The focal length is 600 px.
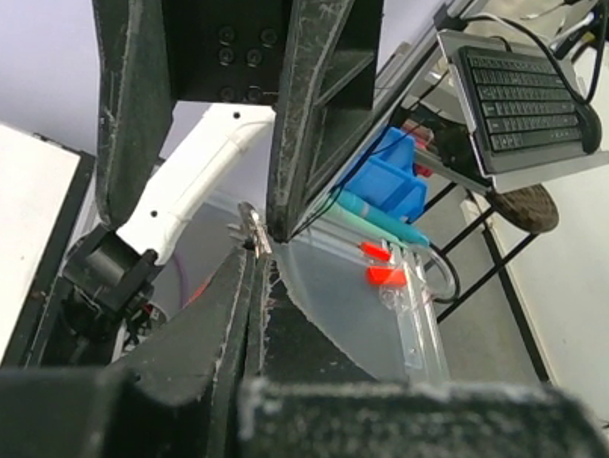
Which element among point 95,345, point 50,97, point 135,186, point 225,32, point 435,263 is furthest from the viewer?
point 435,263

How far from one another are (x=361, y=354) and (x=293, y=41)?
29.41 inches

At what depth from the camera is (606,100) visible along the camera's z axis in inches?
105.44

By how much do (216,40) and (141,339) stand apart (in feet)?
1.76

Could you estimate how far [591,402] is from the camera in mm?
2314

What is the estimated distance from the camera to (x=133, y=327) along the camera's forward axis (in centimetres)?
66.9

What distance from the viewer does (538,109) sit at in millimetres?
766

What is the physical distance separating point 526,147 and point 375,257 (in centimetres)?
36.6

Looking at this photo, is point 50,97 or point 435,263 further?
point 435,263

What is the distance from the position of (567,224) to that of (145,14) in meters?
2.77

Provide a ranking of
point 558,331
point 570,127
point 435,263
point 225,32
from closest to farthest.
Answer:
point 225,32 < point 570,127 < point 435,263 < point 558,331

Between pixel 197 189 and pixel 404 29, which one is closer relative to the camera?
pixel 197 189

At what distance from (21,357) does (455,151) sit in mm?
1139

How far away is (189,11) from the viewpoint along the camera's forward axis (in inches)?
7.29

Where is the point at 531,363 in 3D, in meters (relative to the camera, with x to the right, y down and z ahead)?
(0.951, 0.562, 2.573)

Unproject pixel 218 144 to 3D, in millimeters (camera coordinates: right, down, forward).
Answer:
(-84, -83, 573)

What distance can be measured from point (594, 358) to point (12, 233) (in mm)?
2286

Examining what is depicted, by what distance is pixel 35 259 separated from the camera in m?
0.66

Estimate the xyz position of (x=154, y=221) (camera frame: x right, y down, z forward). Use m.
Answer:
(-0.141, -0.008, 0.553)

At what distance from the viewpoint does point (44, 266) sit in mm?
657

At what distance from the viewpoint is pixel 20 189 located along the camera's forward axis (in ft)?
2.31

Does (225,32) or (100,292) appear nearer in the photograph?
(225,32)

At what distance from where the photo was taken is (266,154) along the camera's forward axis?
849 millimetres
